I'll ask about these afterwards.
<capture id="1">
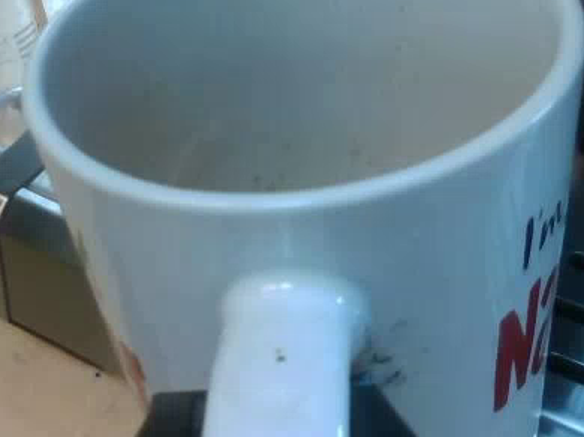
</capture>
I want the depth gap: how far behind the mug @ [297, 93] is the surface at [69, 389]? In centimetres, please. 10.2
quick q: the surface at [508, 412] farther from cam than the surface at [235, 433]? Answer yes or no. yes
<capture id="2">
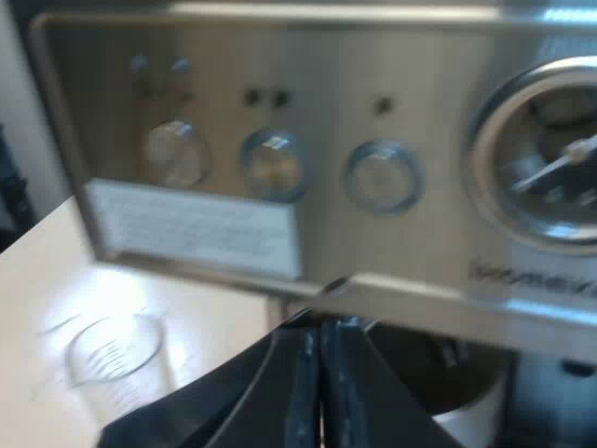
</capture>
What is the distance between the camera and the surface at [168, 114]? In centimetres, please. 18.0
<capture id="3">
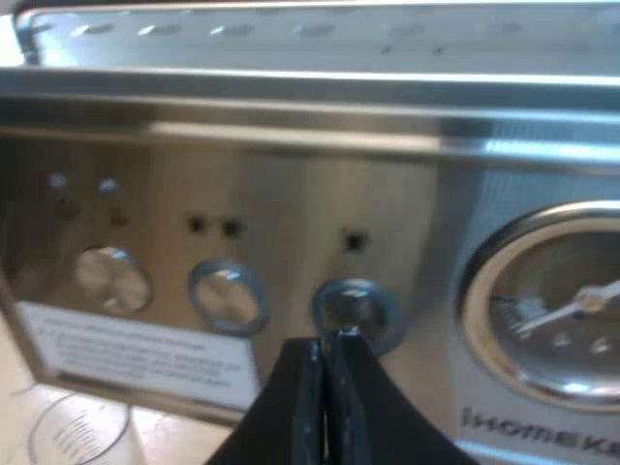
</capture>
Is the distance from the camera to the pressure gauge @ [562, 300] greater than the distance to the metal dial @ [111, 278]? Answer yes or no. no
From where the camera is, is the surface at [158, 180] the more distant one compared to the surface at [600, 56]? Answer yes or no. yes
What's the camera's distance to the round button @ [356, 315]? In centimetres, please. 12.5
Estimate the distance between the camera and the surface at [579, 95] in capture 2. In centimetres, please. 13.6
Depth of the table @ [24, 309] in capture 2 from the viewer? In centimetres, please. 57.3
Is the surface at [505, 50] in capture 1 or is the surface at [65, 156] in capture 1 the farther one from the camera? surface at [505, 50] in capture 1
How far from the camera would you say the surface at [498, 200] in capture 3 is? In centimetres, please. 10.1
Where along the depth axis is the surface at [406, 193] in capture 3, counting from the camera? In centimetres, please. 10.5
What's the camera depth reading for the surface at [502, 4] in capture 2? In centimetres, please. 13.2
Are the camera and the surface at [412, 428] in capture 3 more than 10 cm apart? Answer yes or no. no
